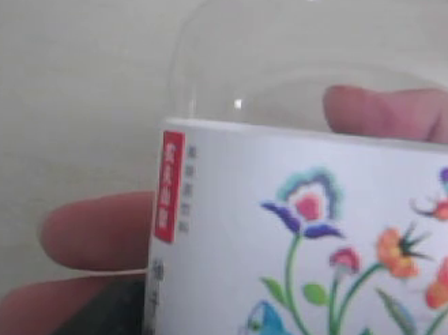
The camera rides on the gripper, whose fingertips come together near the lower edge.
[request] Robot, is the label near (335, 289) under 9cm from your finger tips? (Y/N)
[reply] Y.
